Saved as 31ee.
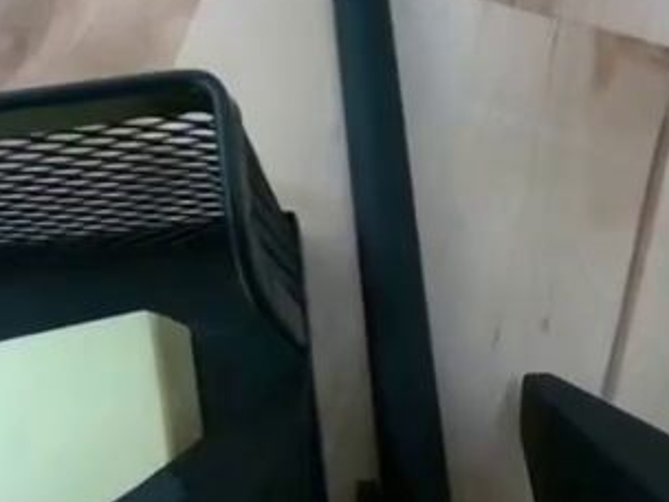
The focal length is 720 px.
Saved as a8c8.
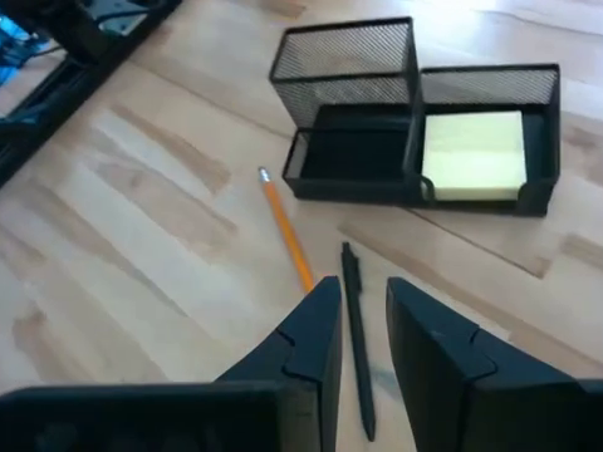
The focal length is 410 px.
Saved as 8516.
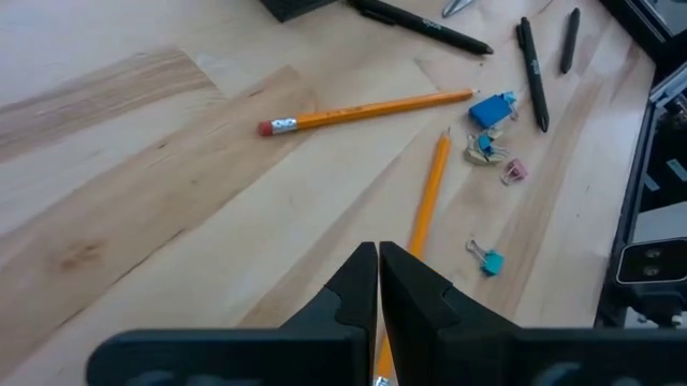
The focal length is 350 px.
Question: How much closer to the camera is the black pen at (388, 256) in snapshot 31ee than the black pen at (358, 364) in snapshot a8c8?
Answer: 18.1 centimetres.

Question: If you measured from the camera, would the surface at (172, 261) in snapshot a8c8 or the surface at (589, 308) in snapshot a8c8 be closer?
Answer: The surface at (589, 308) in snapshot a8c8.

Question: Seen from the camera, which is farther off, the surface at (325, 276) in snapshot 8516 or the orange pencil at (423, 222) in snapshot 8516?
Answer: The orange pencil at (423, 222) in snapshot 8516.

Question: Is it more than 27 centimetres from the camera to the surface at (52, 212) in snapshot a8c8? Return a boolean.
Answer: True

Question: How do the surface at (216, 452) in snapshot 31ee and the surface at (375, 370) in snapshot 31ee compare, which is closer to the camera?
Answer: The surface at (216, 452) in snapshot 31ee.

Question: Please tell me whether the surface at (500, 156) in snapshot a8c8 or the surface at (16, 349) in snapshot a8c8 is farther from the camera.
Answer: The surface at (16, 349) in snapshot a8c8.

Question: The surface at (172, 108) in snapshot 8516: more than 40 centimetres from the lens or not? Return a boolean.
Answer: False

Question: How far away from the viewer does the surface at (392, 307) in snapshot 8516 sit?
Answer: Approximately 8.6 centimetres.

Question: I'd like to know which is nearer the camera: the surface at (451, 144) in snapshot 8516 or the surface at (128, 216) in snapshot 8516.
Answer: The surface at (128, 216) in snapshot 8516.

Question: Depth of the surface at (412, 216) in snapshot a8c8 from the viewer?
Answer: Approximately 32.8 centimetres.

